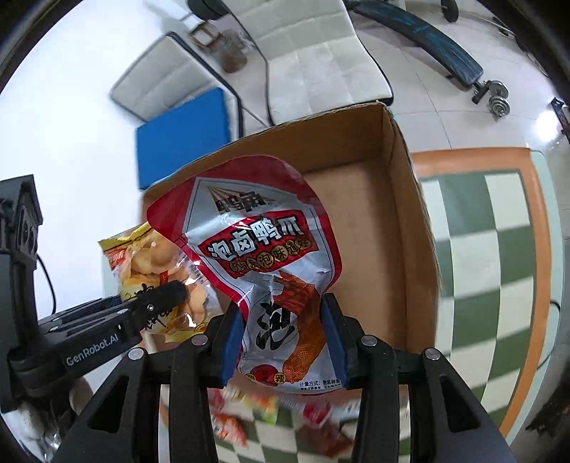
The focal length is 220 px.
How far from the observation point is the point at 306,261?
103 millimetres

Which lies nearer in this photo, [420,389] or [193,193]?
[420,389]

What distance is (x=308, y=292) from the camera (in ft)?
0.34

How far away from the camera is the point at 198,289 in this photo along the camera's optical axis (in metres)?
0.17

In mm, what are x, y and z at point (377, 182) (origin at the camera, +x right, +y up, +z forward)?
(109, 67, 238)

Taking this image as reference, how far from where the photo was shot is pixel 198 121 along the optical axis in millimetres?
653

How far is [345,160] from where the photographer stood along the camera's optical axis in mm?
234

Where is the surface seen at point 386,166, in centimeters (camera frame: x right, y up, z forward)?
(11.6, 8.4, 22.2)

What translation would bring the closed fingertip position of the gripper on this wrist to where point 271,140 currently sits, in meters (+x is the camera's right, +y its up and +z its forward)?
(-0.014, 0.132, 0.066)

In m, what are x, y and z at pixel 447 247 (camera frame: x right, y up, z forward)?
(0.197, -0.009, 0.213)

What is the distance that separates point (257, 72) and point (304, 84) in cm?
89.3

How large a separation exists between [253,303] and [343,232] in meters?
0.18

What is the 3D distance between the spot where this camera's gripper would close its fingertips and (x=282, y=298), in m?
0.03

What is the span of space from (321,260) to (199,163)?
0.19m

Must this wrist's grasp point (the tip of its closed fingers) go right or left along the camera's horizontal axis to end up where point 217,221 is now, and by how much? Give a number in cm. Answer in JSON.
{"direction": "left", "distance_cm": 3.0}

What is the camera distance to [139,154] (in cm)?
70.0

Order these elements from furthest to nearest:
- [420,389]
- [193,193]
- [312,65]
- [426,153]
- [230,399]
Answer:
[312,65] → [230,399] → [426,153] → [193,193] → [420,389]

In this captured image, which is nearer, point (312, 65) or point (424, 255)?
point (424, 255)

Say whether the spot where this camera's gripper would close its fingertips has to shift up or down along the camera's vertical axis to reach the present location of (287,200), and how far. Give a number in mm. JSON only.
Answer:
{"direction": "up", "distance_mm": 53}

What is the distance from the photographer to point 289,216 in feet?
0.31

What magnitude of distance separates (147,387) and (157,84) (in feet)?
3.06

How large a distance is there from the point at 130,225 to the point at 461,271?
942 mm

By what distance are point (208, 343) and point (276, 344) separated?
0.04 m

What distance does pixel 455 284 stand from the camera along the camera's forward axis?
0.21 meters

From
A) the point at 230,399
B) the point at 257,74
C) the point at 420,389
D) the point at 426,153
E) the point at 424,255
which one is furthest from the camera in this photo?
the point at 257,74

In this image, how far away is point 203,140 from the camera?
25.88 inches

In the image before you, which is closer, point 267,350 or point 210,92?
point 267,350
